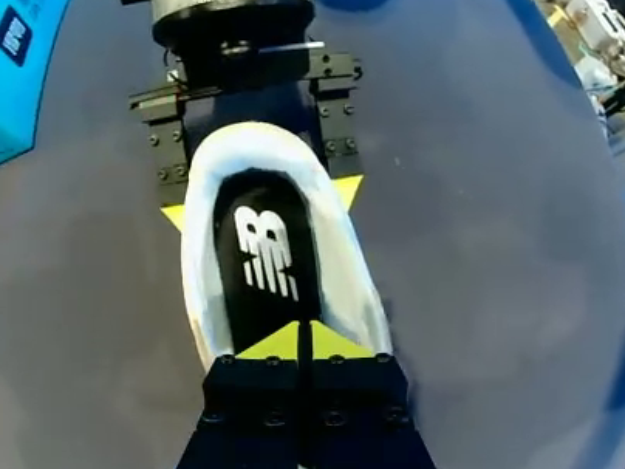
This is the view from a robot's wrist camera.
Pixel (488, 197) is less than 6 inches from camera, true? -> No.
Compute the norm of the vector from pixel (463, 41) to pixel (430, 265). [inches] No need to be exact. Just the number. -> 9
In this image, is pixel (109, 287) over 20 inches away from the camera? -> No.
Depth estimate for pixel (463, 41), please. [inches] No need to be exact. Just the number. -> 11
